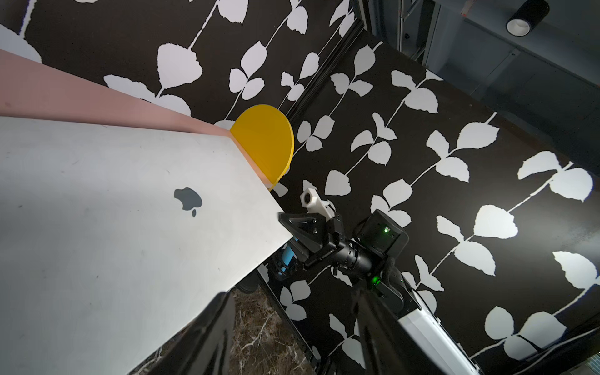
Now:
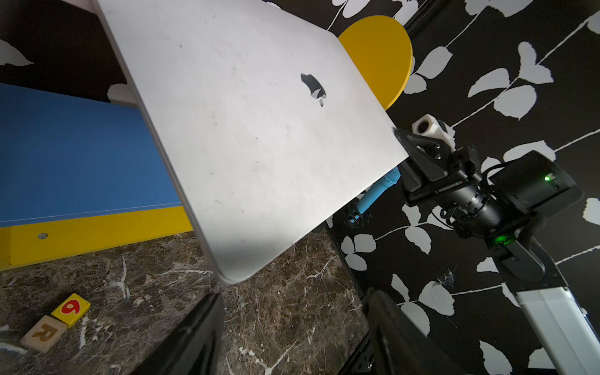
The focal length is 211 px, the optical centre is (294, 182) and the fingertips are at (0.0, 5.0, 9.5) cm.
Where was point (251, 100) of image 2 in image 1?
[101, 237]
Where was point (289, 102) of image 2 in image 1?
[152, 225]
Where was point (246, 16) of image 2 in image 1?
[117, 147]
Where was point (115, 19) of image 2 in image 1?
out of view
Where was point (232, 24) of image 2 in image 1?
[97, 162]
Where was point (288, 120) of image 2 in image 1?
[146, 244]
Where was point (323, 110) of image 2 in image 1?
[195, 219]
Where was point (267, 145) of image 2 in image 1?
[110, 280]
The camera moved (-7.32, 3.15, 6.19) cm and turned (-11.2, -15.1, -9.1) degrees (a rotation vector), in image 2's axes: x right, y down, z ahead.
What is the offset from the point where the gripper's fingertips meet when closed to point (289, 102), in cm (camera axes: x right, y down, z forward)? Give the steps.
Match in image 1: (152, 225)
Lens distortion: small
Corrected for the turn = (152, 225) rotated by (11.2, 15.1, 9.1) degrees = (222, 165)
Shift in x = 222 - 289 = -67 px
Pixels from centre = 222 - 294 = -72 px
Depth = (focal length * move right - pixels from centre * move ahead) / shift = (211 * (-7.32) - (-72) * 6.19) / (-67) = (-1544.52 - (-445.68)) / (-67) = -1098.84 / (-67) = 16.4 cm
Right of the camera: about -0.4 cm
Down from the camera: about -5.7 cm
Offset = (right, down, depth) - fingertips = (-0.4, -5.7, 16.4) - (0.0, 5.0, 9.5) = (-0.4, -10.7, 6.9) cm
If I closed now, would that point be between the fingertips? no
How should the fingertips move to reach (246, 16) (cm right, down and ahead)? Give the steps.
Match in image 1: (117, 147)
Lens distortion: small, but non-square pixels can throw off triangulation
Depth: about 18.8 cm
Right of the camera: about -4.3 cm
Down from the camera: about -13.9 cm
Offset = (right, down, depth) - fingertips = (-4.3, -13.9, 18.8) - (0.0, 5.0, 9.5) = (-4.3, -18.9, 9.3) cm
If I closed now, would that point be between the fingertips? no
